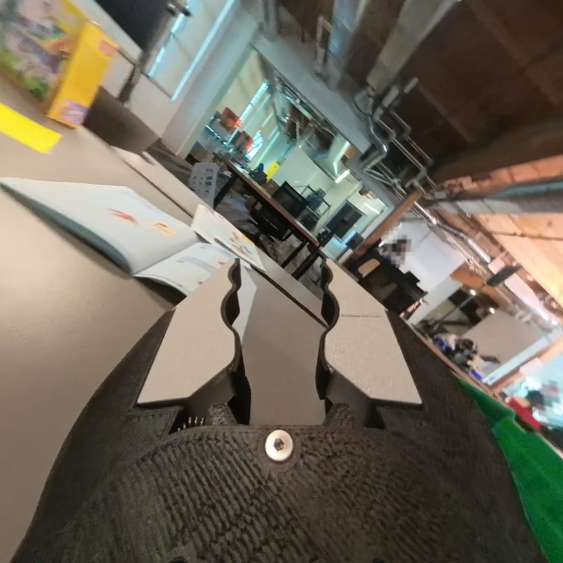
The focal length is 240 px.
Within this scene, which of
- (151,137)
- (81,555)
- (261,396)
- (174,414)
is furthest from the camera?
(151,137)

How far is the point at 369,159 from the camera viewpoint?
192.85 inches

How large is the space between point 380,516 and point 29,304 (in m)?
0.191

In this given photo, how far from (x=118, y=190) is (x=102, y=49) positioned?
0.216m

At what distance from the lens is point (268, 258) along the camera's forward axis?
2.036 ft

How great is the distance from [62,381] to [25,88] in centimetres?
47.8

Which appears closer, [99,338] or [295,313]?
[99,338]

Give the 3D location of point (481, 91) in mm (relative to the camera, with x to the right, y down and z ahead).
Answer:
(2517, -2384, 2966)

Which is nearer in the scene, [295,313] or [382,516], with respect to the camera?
[382,516]

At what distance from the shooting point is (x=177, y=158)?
457.8 cm

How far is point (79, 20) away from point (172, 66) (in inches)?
198.74

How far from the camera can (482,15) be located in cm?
213.0

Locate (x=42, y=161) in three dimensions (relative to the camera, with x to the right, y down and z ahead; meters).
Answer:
(-0.257, -0.129, 0.254)

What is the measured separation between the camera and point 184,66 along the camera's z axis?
4.080m

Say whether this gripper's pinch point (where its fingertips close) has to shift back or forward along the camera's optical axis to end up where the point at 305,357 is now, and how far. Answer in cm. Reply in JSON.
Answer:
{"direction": "forward", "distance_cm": 17.4}

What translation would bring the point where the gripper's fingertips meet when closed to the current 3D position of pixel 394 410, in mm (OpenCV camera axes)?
(29, 47, -93)

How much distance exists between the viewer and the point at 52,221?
197mm

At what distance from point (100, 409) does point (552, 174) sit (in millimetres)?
4816

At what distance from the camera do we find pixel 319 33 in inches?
135.60

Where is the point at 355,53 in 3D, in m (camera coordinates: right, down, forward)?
(1.119, -3.450, 3.570)

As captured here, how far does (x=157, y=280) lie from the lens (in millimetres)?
215

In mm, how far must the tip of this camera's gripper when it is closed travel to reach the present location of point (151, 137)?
576

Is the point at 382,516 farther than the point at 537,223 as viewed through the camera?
No

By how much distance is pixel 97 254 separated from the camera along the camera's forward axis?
0.205 m

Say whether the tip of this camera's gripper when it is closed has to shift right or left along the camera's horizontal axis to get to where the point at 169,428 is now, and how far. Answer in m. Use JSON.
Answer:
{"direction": "left", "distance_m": 0.027}

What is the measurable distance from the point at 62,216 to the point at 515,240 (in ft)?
21.781

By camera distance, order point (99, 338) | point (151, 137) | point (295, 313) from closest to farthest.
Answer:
1. point (99, 338)
2. point (295, 313)
3. point (151, 137)
